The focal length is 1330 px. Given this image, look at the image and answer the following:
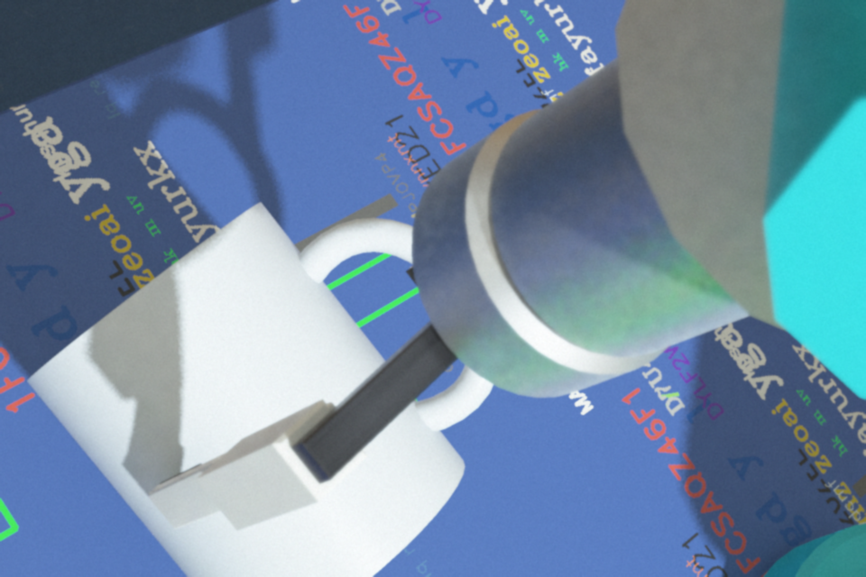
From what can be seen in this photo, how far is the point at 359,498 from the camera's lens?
35.9 centimetres

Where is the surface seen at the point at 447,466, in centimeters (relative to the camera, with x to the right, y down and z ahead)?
(0.4, 5.1, 38.3)

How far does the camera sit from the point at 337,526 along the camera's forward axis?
0.36 metres

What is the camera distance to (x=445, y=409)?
1.271 feet

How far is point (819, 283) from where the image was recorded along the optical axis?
15.5 centimetres

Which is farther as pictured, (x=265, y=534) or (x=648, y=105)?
(x=265, y=534)

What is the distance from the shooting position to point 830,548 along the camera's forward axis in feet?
1.74

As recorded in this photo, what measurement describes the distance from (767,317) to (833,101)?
74 mm

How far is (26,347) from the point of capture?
1.554 ft

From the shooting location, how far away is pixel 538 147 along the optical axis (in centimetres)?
24.2

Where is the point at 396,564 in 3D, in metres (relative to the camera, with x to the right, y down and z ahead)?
(-0.014, 0.103, 0.495)

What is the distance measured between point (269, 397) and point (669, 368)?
10.42 inches

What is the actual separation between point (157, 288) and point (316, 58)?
0.791ft

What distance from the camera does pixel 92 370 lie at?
1.158 ft

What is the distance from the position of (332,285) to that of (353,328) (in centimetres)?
14.4

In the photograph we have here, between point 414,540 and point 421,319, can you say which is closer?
point 414,540

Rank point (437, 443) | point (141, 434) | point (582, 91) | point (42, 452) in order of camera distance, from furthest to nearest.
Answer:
point (42, 452)
point (437, 443)
point (141, 434)
point (582, 91)

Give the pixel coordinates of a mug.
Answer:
[243,374]
